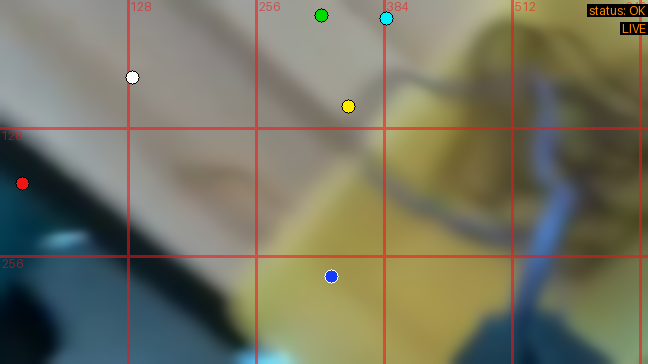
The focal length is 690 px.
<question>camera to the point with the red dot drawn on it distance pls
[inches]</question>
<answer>It's roughly 13 inches from the lens.</answer>
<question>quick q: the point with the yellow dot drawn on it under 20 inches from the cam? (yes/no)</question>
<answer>yes</answer>
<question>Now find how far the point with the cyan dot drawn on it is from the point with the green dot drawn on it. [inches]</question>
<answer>My estimate is 1 inch.</answer>
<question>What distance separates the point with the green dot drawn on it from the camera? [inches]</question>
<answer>Roughly 11 inches.</answer>
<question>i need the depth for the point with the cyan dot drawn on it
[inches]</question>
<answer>About 11 inches from the camera.</answer>
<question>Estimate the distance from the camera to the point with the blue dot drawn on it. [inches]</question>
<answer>12 inches.</answer>
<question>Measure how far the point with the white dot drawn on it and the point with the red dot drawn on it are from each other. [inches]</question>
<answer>Around 3 inches, point to point.</answer>
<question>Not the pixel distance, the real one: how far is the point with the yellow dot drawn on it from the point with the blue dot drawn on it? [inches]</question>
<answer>About 3 inches apart.</answer>
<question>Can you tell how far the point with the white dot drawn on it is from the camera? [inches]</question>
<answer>Close to 12 inches.</answer>
